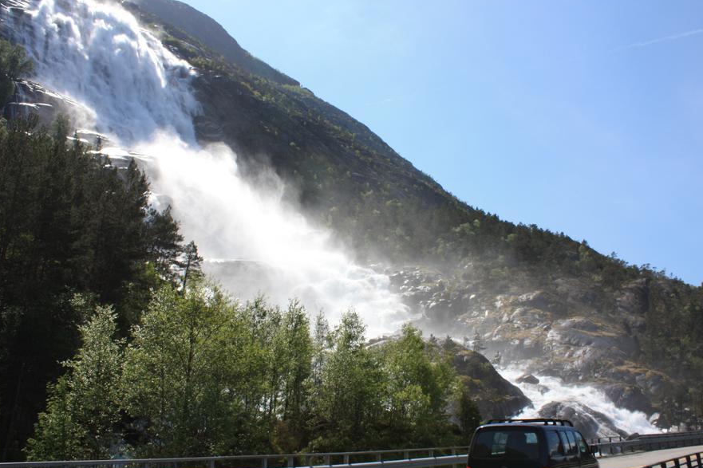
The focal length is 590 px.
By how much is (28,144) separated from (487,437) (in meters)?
47.9

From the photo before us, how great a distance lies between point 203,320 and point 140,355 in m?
3.83

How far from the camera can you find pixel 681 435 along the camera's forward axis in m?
54.5

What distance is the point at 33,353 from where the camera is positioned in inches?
1580

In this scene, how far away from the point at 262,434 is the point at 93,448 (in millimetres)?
9355

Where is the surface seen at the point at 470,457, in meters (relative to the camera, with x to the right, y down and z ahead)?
(2.91, 5.46, 14.39)

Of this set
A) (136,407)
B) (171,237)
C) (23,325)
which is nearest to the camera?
(136,407)

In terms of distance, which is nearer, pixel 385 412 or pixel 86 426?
pixel 86 426

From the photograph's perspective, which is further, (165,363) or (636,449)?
(636,449)

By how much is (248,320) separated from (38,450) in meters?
21.5

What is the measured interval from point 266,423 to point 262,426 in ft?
2.92

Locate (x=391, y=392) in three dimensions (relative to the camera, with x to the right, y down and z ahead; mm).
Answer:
(3188, 12685, 47065)

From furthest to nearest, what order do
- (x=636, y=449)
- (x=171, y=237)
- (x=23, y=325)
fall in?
(x=171, y=237) > (x=636, y=449) > (x=23, y=325)

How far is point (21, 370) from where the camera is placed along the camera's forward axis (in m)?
40.2

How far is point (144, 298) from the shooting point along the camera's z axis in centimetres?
5027

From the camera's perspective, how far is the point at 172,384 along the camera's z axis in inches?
1234

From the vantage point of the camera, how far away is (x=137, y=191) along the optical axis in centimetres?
6607

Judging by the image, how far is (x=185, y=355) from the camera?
3257 centimetres

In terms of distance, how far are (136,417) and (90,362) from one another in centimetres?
424

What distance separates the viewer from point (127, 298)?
4978 centimetres

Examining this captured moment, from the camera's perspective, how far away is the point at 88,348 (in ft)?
116

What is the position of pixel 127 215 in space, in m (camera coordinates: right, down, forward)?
(-21.94, -1.79, 57.88)

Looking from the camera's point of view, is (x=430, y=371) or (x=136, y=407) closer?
(x=136, y=407)
